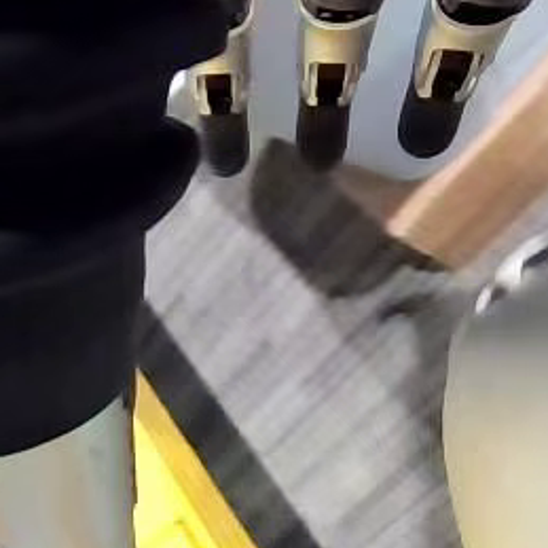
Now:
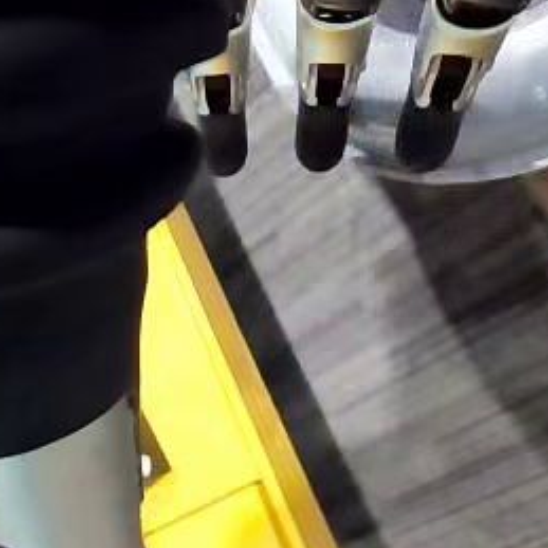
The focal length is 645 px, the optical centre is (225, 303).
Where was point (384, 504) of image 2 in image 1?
[324, 528]
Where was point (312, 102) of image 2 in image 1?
on the gripper
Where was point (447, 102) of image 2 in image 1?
on the gripper
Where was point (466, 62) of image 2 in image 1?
on the gripper
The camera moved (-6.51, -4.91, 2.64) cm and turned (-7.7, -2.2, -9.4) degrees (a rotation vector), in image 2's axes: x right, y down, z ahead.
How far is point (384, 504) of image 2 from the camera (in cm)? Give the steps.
In image 1: (324, 528)
Lens distortion: small
Without the rotation = (324, 528) rotated by (7.7, 2.2, 9.4) degrees = (315, 450)
Shift in x = 315 − 384 = -69 px
Pixels from centre = 315 − 225 = 90 px
Depth = (focal length × move right − pixels from centre × move ahead) ÷ shift = (645 × (-6.51) − 90 × 2.64) ÷ (-69) = (-4198.95 − 237.6) ÷ (-69) = -4436.55 ÷ (-69) = 64.3 cm
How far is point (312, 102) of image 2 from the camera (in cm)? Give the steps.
In image 1: it moves with the camera, so can't triangulate
Depth by eye ≈ 15.0 cm
